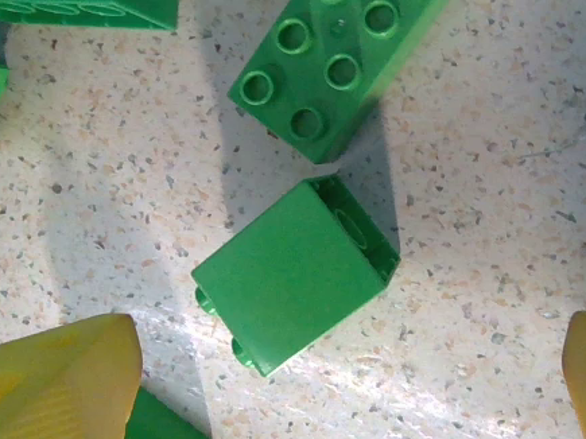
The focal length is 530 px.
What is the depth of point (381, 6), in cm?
13.0
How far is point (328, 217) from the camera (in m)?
0.123
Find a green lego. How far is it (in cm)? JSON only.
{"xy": [311, 260], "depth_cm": 12.3}
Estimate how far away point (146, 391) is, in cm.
16.7
